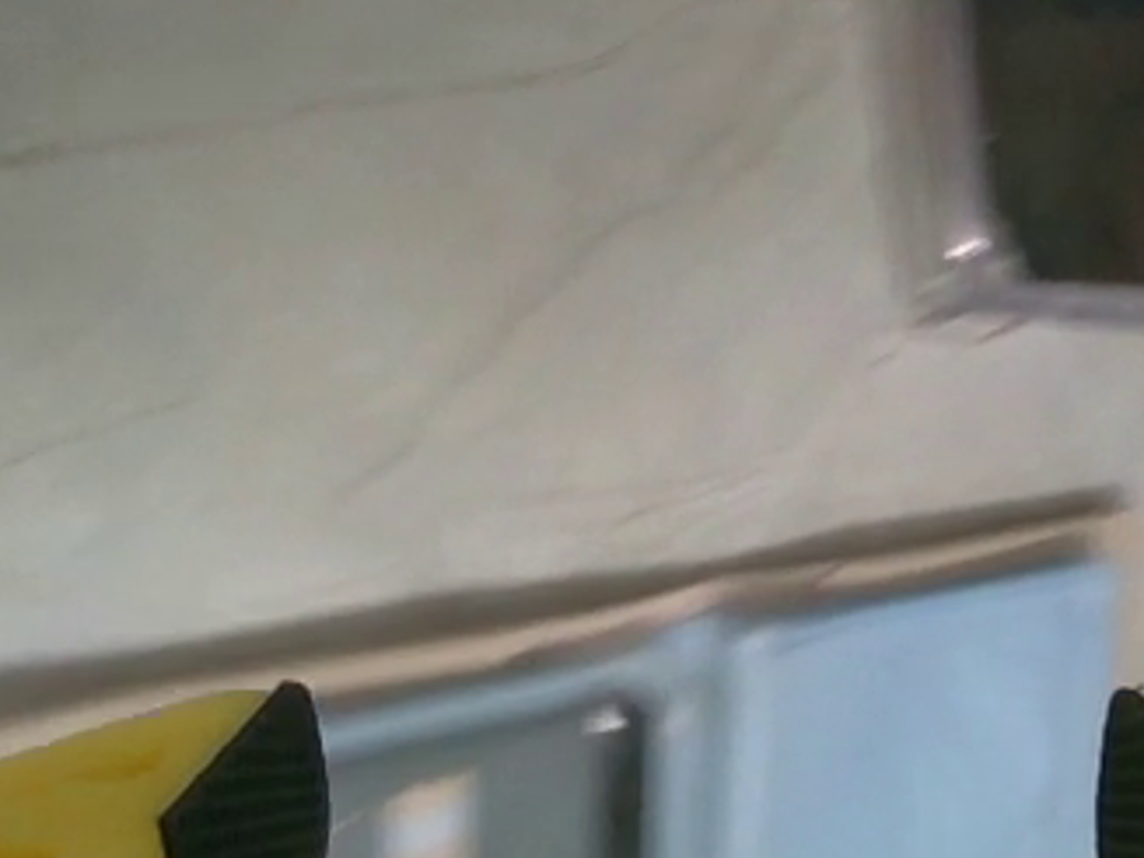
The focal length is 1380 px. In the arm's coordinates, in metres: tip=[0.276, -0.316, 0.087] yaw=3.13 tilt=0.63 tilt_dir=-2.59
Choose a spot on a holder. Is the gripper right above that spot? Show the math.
Holder: pixel (760, 807)
Where the gripper would land: (381, 497)
Error right in the picture ≈ 0.047 m
Error up in the picture ≈ -0.048 m
Picture right, in the arm's axes = (cos(yaw), sin(yaw)) = (cos(3.13), sin(3.13)) = (-1.000, 0.012)
Picture up, in the arm's axes = (-sin(yaw), cos(yaw)) = (-0.012, -1.000)
Move = error right × picture right + error up × picture up = 0.047 × (-1.000, 0.012) + (-0.048) × (-0.012, -1.000) = (-0.046, 0.049) m
Target = tip + move = (0.276, -0.316) + (-0.046, 0.049) = (0.230, -0.267) m
Length of the move = √((-0.046)² + 0.049²) = 0.067 m
Lined up (within 0.02 m)? 0.067 ≥ 0.02, so no
